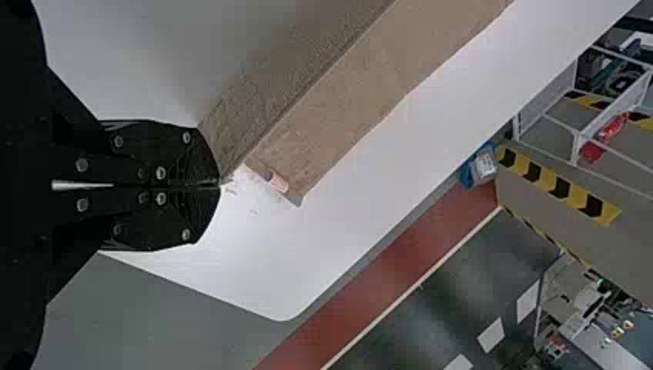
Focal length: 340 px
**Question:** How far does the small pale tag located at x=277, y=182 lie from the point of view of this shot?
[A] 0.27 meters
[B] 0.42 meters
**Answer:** B

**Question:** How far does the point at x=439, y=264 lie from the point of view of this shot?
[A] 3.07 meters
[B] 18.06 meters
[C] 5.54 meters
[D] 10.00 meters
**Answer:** A

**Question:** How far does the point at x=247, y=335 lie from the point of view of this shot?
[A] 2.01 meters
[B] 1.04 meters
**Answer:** A

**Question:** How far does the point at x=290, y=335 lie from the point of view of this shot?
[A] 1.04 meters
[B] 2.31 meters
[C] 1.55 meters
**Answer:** B

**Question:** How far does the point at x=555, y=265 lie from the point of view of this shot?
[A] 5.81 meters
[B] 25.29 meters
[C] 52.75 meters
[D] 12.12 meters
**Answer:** A

